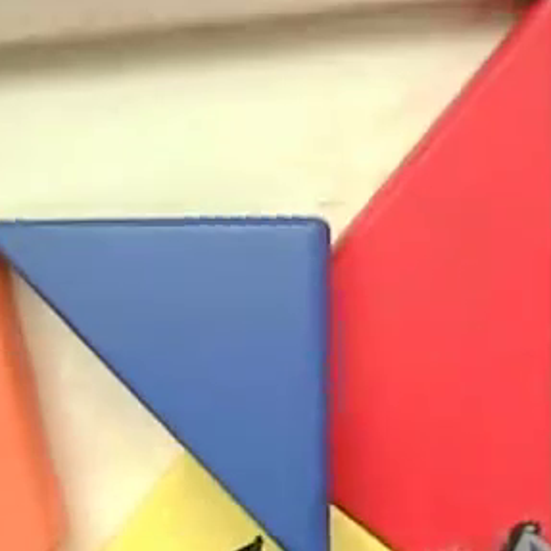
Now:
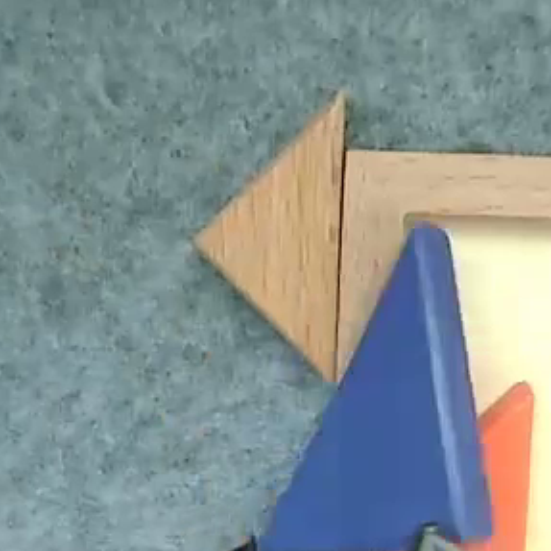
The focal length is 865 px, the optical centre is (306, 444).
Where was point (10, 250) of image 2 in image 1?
out of view
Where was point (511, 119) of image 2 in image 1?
out of view
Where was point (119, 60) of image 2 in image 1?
out of view
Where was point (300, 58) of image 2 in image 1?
out of view
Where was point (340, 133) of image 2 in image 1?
out of view
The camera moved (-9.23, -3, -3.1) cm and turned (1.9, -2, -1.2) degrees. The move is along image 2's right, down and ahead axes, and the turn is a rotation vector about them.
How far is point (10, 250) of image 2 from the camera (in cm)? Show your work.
Match in image 1: out of view, so can't triangulate
Estimated depth ≈ 15.5 cm
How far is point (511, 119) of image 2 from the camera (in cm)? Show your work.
Match in image 1: out of view, so can't triangulate
Estimated depth ≈ 14.3 cm
